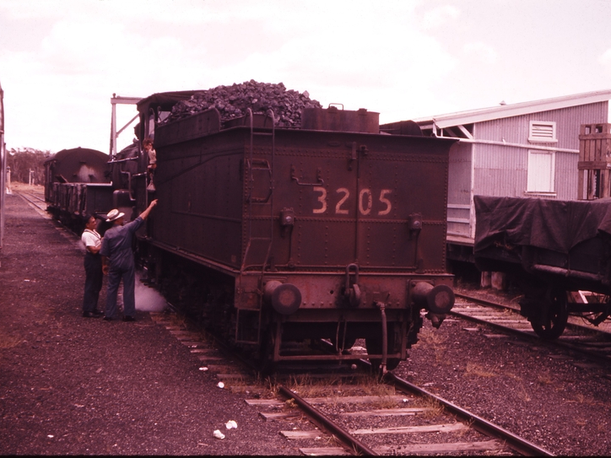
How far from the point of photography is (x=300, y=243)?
7758 mm

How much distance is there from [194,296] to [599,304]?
6.12m

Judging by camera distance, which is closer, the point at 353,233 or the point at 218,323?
the point at 353,233

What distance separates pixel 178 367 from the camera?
8.44 m

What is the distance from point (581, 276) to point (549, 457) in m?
4.48

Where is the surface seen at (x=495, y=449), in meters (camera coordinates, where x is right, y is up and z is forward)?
(1.54, -1.79, 5.75)

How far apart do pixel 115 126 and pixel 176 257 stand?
9.78 m

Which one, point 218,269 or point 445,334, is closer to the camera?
point 218,269

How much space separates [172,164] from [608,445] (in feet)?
24.0

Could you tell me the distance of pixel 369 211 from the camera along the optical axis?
26.2 feet

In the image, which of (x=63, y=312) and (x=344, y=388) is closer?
(x=344, y=388)

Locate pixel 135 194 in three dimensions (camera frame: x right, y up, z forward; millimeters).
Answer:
(-3377, 688, 14027)

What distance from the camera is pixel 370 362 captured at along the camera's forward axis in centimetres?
852

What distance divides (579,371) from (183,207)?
19.2 ft

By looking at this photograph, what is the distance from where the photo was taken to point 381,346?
27.5 feet

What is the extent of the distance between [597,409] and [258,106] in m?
5.29

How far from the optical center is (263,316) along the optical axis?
7.69 meters

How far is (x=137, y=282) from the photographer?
1561 cm

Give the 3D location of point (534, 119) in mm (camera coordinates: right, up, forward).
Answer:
(6828, 3271, 21184)

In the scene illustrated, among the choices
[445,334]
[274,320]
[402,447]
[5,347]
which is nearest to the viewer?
[402,447]

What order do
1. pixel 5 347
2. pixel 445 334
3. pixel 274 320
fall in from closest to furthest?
pixel 274 320, pixel 5 347, pixel 445 334

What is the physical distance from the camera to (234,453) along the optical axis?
217 inches

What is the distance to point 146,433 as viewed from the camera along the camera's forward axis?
597 cm
